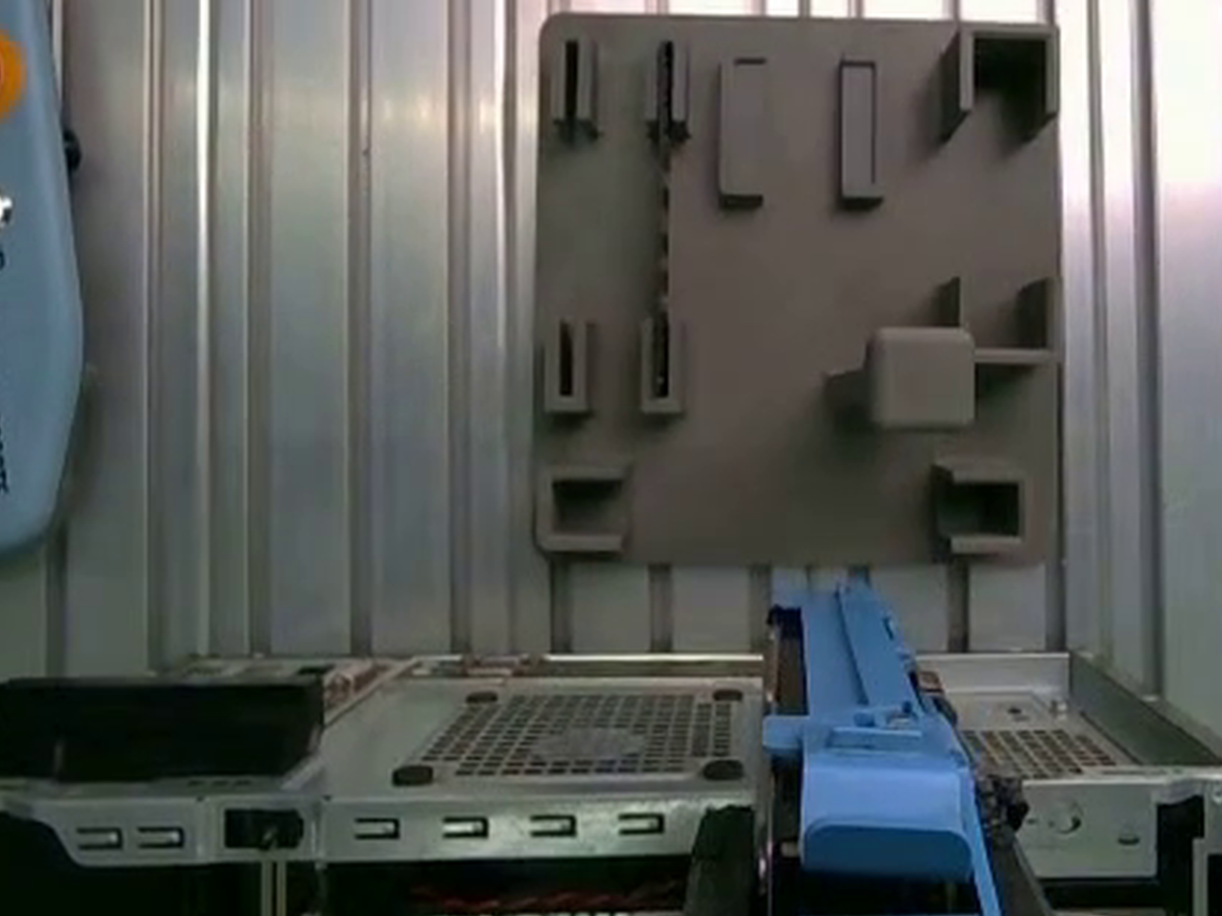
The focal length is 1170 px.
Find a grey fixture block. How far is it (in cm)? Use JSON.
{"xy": [802, 210], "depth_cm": 45.9}
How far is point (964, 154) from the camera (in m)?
0.463
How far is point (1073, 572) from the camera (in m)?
0.470
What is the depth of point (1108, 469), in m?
0.472
